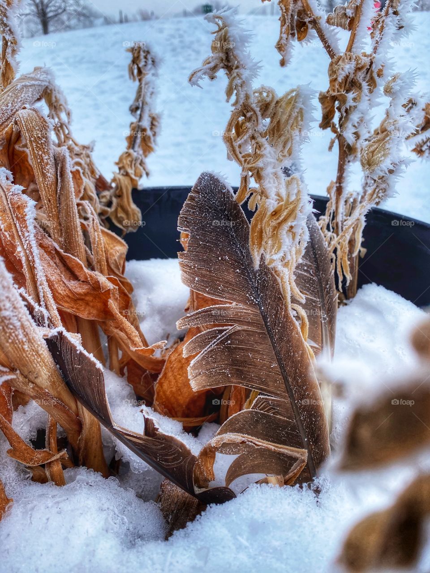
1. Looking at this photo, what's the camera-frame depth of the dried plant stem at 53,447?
As far as I can tell, the dried plant stem at 53,447 is 0.404 metres from the camera.
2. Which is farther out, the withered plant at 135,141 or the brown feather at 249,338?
Of the withered plant at 135,141 and the brown feather at 249,338, the one sitting further away is the withered plant.
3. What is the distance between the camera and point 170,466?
From where the picture was taken, point 170,466 is about 0.398 metres away.
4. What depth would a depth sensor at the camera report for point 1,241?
Along the camera's viewing axis, point 1,241 is 0.417 metres out.
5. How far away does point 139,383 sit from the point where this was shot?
The distance between the camera and point 139,383 comes out to 0.507 metres.
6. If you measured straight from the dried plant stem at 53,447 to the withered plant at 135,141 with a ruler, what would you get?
From the dried plant stem at 53,447 to the withered plant at 135,141 it is 0.344 metres.
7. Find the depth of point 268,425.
The camera is separated from point 268,425 by 0.412 metres.
